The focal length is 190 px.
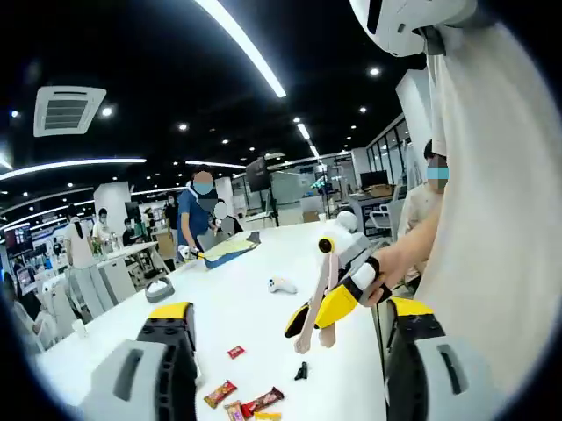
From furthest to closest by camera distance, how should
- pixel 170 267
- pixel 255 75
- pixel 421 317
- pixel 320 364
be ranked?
1. pixel 170 267
2. pixel 255 75
3. pixel 320 364
4. pixel 421 317

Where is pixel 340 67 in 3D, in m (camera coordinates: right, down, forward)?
(0.787, -2.190, 1.977)

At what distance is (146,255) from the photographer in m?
3.23

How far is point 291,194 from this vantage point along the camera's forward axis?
17.766 ft

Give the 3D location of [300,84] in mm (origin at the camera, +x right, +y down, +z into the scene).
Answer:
(229, -2121, 2431)

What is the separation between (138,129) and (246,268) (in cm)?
324.4

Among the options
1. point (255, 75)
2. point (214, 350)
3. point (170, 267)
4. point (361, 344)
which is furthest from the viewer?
point (170, 267)

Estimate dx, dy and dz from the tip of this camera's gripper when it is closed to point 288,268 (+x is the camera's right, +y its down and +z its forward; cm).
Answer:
(1.2, 21.2, 78.4)

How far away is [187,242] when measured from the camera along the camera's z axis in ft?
4.70

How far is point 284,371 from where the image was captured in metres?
0.32

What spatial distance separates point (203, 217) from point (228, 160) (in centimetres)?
409.1

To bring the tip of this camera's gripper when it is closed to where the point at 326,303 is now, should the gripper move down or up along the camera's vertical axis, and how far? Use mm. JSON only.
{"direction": "down", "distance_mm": 29}

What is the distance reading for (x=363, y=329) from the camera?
0.40 m

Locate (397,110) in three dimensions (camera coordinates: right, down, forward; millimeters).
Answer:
(2742, -2616, 3440)

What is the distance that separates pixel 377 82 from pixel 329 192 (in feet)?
11.02

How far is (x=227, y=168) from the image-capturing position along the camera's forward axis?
17.319 feet

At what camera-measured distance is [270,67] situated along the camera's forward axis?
1604 mm

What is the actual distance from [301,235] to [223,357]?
3.803ft

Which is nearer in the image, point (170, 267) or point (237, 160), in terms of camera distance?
point (170, 267)

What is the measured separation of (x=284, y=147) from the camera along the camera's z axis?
17.390 feet

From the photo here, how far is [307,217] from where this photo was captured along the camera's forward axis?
518.4cm

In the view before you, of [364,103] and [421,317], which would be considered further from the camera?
[364,103]

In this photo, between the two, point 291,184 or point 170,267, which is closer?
point 170,267

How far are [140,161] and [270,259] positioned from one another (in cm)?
414.6

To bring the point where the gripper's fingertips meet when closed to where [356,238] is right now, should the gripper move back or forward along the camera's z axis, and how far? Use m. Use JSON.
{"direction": "forward", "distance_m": 0.124}

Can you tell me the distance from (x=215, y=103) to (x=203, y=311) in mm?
3036

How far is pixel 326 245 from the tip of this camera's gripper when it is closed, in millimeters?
152
